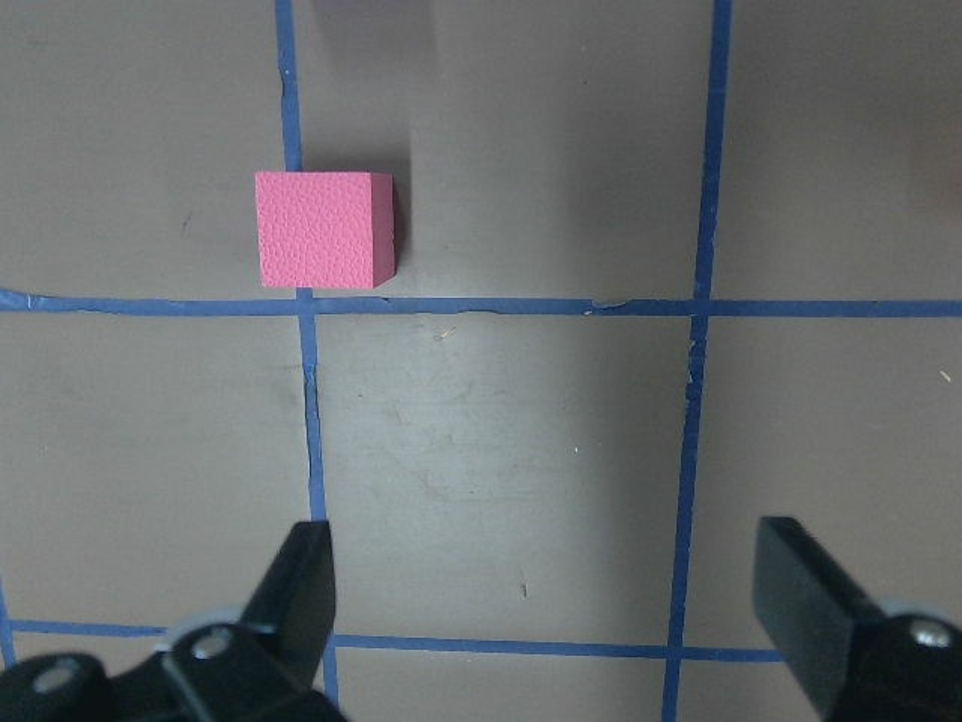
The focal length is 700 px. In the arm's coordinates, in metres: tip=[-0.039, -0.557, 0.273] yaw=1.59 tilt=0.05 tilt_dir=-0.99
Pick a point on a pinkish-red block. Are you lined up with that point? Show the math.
Pinkish-red block: at (325, 224)
Going straight down, the gripper lands at: (542, 317)
Offset right in the image ≈ -0.111 m
Offset up in the image ≈ 0.060 m
Image right, in the arm's axes = (cos(yaw), sin(yaw)) = (cos(1.59), sin(1.59)) = (-0.019, 1.000)
Image up, in the arm's axes = (-sin(yaw), cos(yaw)) = (-1.000, -0.019)
Move = offset right × image right + offset up × image up = -0.111 × (-0.019, 1.000) + 0.060 × (-1.000, -0.019) = (-0.058, -0.112) m
Goal = tip + move = (-0.039, -0.557) + (-0.058, -0.112) = (-0.097, -0.669) m
Distance to move = √((-0.058)² + (-0.112)²) = 0.126 m
Lined up (within 0.02 m)? 0.126 ≥ 0.02, so no
